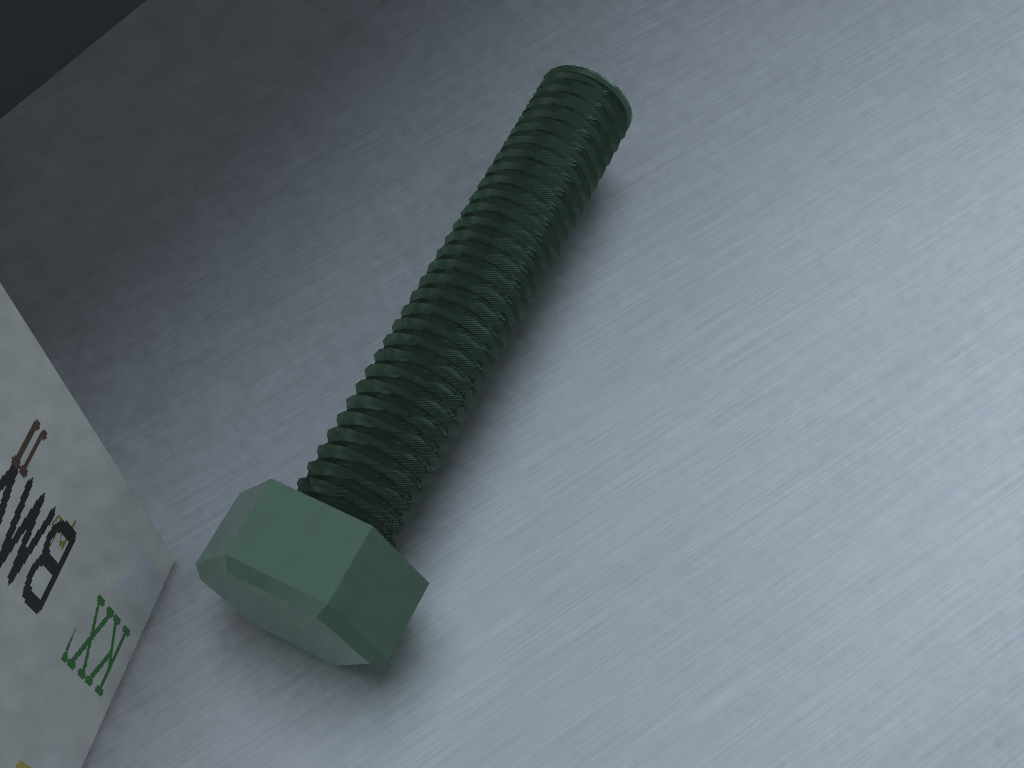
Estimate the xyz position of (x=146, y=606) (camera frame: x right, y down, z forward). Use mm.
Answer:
(-62, 38, 233)

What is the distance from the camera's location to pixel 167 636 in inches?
9.26

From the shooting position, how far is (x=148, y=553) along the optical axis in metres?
0.227

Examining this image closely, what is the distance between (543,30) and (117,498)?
145 mm

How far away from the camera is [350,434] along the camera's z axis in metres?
0.228

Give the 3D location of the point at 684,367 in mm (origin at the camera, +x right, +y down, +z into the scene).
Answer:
(33, -3, 259)

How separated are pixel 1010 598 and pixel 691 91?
121mm

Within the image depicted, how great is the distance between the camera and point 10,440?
0.170 m

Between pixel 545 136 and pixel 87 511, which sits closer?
pixel 87 511

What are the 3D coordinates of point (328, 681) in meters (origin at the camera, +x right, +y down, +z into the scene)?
(-0.031, 0.050, 0.232)

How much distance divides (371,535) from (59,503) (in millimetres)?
47

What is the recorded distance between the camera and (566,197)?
0.253 m

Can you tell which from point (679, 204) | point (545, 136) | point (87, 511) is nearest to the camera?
point (87, 511)

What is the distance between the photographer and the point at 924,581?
0.240 m

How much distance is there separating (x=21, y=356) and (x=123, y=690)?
0.084 meters

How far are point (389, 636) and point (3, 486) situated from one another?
0.069 meters

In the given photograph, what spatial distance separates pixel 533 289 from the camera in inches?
9.77

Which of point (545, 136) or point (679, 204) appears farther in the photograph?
point (679, 204)

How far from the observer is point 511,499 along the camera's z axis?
247 millimetres

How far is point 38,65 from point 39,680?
142mm

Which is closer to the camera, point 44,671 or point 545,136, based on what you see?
point 44,671

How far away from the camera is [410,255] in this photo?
0.887 feet

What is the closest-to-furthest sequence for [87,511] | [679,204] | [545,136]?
[87,511]
[545,136]
[679,204]
